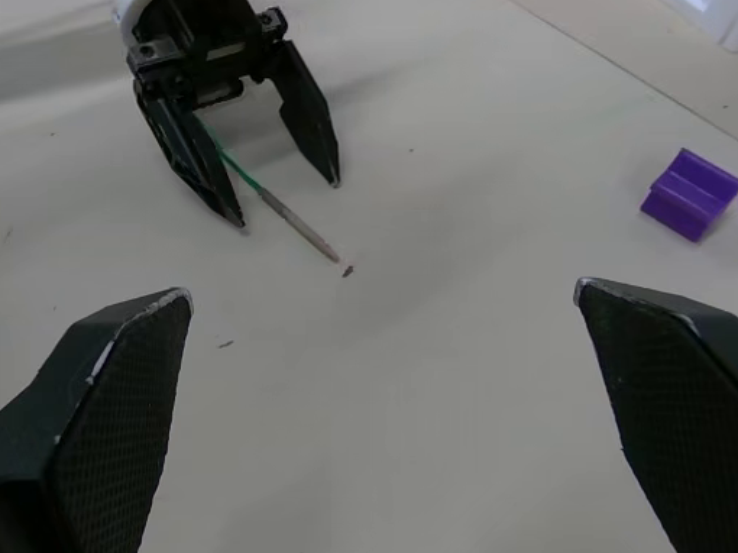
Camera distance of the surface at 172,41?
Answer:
239 mm.
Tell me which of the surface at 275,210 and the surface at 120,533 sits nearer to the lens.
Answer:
The surface at 120,533.
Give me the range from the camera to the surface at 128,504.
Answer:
71 mm.
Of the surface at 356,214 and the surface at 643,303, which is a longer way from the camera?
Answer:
The surface at 356,214.
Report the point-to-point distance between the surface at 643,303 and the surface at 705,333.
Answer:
13 mm.
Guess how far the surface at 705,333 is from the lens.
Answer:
74 mm.
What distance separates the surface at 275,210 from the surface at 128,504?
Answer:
206 mm.
